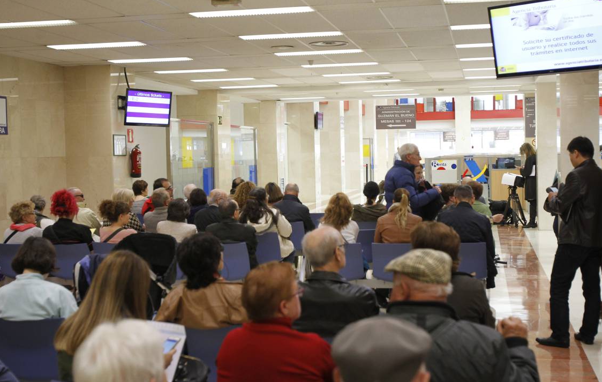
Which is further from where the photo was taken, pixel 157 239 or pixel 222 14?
pixel 222 14

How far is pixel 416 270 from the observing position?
2.11 meters

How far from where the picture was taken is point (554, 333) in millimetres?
5086

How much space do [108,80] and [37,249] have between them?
8164 mm

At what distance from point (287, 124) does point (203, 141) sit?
6837 mm

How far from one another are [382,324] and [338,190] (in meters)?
22.2

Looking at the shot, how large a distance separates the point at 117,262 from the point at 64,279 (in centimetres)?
356

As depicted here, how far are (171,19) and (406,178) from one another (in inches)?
128

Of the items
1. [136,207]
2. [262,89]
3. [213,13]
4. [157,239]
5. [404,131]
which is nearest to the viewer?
[157,239]

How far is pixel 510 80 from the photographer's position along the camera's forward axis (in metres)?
14.7

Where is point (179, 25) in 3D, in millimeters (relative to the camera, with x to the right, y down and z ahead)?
(-1464, -1988, 7739)

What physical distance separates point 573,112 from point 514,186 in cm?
355

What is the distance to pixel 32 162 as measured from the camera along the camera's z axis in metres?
10.3

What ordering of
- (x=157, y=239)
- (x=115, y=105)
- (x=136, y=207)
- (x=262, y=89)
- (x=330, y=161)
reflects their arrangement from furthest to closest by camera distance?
(x=330, y=161), (x=262, y=89), (x=115, y=105), (x=136, y=207), (x=157, y=239)

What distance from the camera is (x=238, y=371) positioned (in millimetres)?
2204

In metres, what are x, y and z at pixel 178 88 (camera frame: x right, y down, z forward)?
(-2.84, -2.39, 14.96)

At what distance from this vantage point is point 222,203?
18.5ft

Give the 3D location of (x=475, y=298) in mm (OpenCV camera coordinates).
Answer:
(799, 489, 2936)

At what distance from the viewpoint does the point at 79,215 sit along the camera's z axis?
727cm

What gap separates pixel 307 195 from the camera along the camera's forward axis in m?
21.5

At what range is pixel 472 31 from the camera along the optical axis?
854 cm

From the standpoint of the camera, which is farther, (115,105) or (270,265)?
(115,105)

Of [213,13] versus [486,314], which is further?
[213,13]
